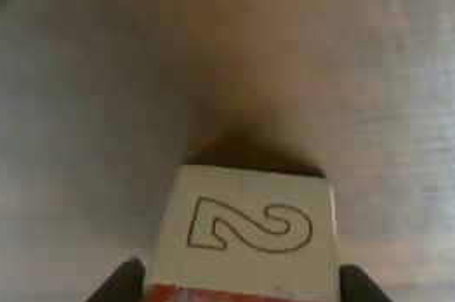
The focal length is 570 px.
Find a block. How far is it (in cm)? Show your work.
Position in the image: (245, 268)
Opposite edges: (146, 283), (337, 286)
Span in the image = sqrt((337 - 146)**2 + (286 - 283)**2) = 191 px
Actual span ~ 2.8 cm
Depth = focal length * actual span / span in the image = 570 * 2.8 / 191 = 8.4 cm
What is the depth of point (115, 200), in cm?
11.4
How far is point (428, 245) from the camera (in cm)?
11.4
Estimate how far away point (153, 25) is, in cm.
9.6
